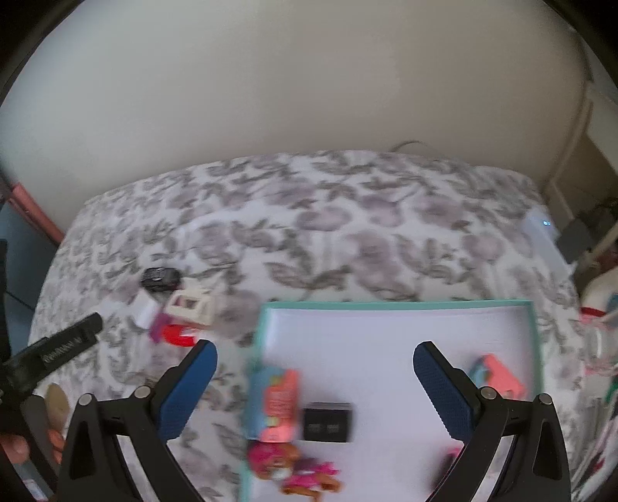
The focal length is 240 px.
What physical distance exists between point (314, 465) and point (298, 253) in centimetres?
22.4

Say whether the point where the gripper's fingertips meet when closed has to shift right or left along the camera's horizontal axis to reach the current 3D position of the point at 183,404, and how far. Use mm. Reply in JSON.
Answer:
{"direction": "left", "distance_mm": 49}

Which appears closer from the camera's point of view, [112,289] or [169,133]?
[112,289]

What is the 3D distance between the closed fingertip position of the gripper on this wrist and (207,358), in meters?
0.060

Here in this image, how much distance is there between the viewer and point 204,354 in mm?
91

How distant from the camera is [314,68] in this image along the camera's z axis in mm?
264

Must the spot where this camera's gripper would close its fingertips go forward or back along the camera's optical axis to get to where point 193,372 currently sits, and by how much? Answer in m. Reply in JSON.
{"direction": "back", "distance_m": 0.048}

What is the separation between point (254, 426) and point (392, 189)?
32.5cm

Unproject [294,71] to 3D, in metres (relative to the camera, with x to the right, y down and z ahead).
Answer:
(-0.030, -0.312, 0.270)

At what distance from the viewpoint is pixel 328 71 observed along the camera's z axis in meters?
0.265

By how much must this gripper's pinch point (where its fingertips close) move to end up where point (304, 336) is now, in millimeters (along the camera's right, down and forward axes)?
(-9, 27, 100)

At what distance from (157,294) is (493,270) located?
0.445 m

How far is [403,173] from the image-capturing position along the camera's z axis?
0.320 meters

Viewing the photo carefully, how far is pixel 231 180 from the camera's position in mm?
368

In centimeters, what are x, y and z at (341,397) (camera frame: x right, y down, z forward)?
(2.6, 11.5, 19.7)

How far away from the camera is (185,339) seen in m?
0.227

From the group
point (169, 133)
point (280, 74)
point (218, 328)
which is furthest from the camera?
point (169, 133)

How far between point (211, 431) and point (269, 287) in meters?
0.176

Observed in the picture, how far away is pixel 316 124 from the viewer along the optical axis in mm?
352

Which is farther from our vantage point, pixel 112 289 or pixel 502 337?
pixel 112 289

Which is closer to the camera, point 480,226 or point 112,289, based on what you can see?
point 480,226

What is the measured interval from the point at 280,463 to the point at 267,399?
60 mm

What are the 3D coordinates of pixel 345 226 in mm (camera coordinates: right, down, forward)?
(39, -55, 285)

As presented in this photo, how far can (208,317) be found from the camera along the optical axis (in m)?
0.251

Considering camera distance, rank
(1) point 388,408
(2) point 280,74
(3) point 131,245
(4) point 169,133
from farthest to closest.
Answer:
(4) point 169,133 → (3) point 131,245 → (2) point 280,74 → (1) point 388,408

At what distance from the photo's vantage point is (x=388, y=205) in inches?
11.57

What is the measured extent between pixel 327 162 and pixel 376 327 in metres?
0.265
